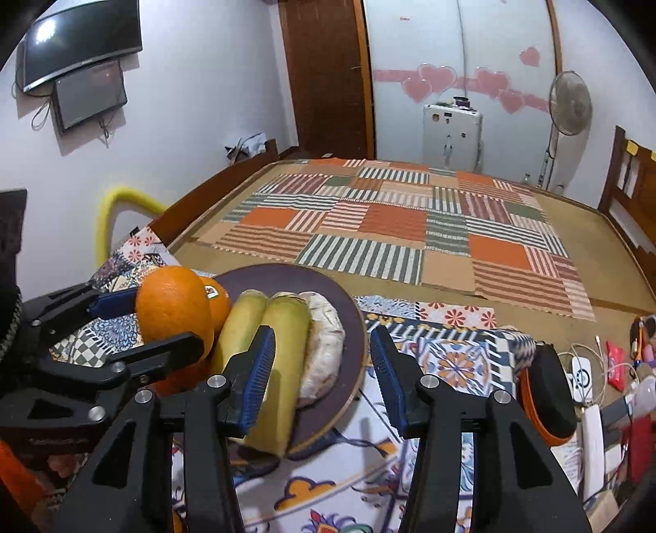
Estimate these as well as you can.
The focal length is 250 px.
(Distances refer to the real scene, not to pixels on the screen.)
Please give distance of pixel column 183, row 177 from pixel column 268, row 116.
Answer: Straight line: 1.23 m.
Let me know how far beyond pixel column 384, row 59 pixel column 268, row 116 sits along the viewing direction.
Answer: Roughly 0.80 m farther from the camera.
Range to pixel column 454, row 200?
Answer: Depth: 0.76 m.
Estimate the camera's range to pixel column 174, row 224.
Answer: 0.75 m or so.
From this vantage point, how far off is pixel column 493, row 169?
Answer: The camera is 1.49 m from pixel column 493, row 169.
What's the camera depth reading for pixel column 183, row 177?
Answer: Around 1.38 m.
